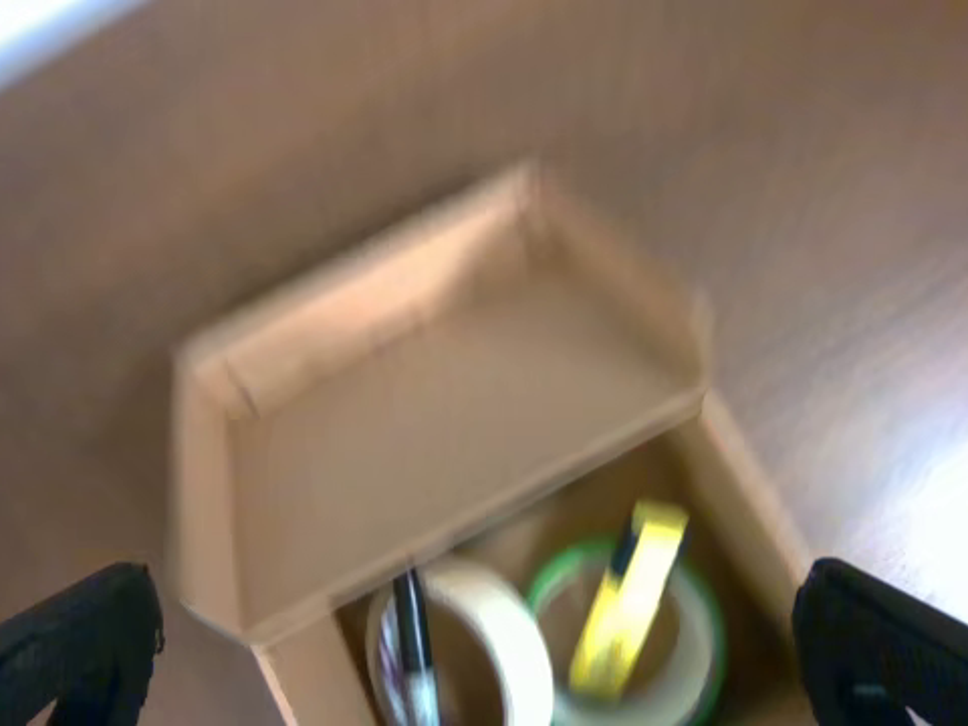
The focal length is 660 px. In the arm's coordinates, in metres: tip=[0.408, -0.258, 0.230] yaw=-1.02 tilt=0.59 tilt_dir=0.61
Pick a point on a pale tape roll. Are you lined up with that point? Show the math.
Pale tape roll: at (466, 587)
Where the gripper would land: (503, 493)
Gap right in the image ≈ -0.014 m
Gap up in the image ≈ -0.035 m
Image right, in the arm's axes = (cos(yaw), sin(yaw)) = (cos(-1.02), sin(-1.02)) = (0.523, -0.852)
Image up, in the arm's axes = (-sin(yaw), cos(yaw)) = (0.852, 0.523)
Move = gap right · image right + gap up · image up = -0.014 · (0.523, -0.852) + (-0.035) · (0.852, 0.523) = (-0.037, -0.006) m
Target = tip + move = (0.408, -0.258) + (-0.037, -0.006) = (0.371, -0.264) m
Distance to move = √((-0.037)² + (-0.006)²) = 0.037 m
Lined up (within 0.02 m)? 0.037 ≥ 0.02, so no
